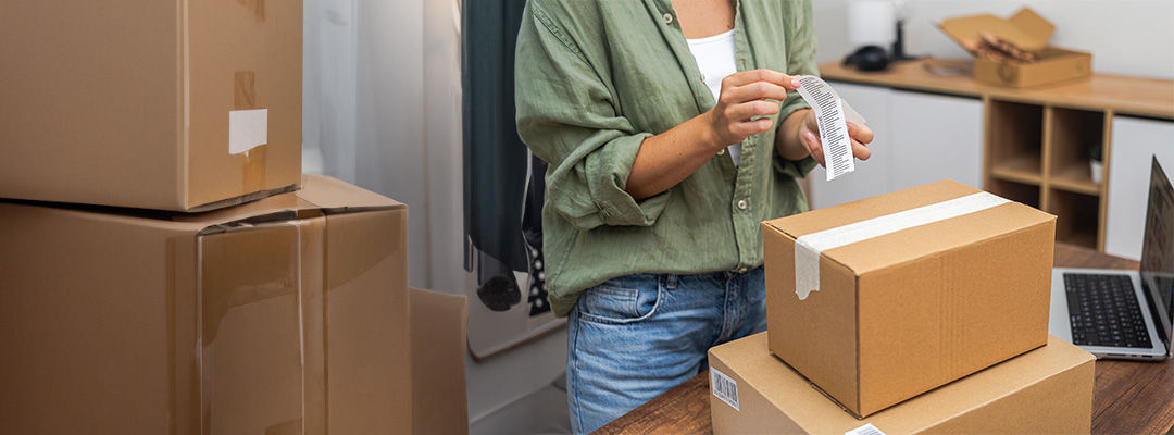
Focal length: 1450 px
the packing tape @ <877, 230> distance from the cardboard box @ <907, 290>: 10 cm
the laptop keyboard @ <1104, 312> distance from the white cabinet @ <908, 144>: 156 cm
the white cabinet @ <908, 144> z-depth: 355 cm
nearest pick (the cardboard box @ <907, 290>, the laptop keyboard): The cardboard box
est. length of the cardboard box @ <907, 290>: 31 cm
